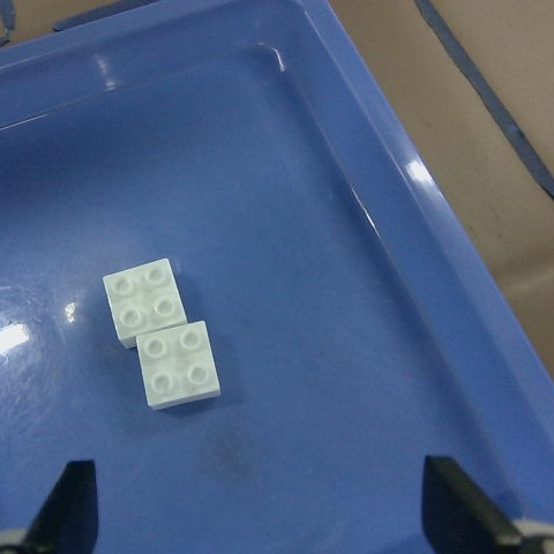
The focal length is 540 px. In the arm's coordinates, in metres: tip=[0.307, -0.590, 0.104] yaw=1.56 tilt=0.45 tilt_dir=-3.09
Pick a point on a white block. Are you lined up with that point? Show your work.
White block: at (177, 362)
Spot straight below the gripper: (250, 468)
Error right in the picture ≈ -0.034 m
Error up in the picture ≈ 0.049 m
Picture right, in the arm's axes = (cos(yaw), sin(yaw)) = (cos(1.56), sin(1.56)) = (0.011, 1.000)
Picture up, in the arm's axes = (-sin(yaw), cos(yaw)) = (-1.000, 0.011)
Move = error right × picture right + error up × picture up = -0.034 × (0.011, 1.000) + 0.049 × (-1.000, 0.011) = (-0.049, -0.033) m
New position = tip + move = (0.307, -0.590) + (-0.049, -0.033) = (0.258, -0.623) m
Length of the move = √((-0.049)² + (-0.033)²) = 0.059 m
Lined up (within 0.02 m)? 0.059 ≥ 0.02, so no
